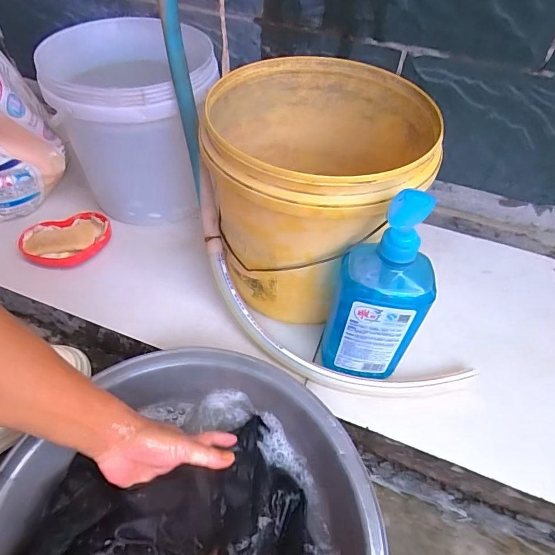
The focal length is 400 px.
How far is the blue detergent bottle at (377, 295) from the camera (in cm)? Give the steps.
Edges: (414, 189), (364, 378)
Real size ≈ 20.7 cm
Apparent size = sqrt((414 - 364)^2 + (378 - 189)^2) = 196 px
Distance = focal length * real size / apparent size = 400 * 20.7 / 196 = 42.2 cm
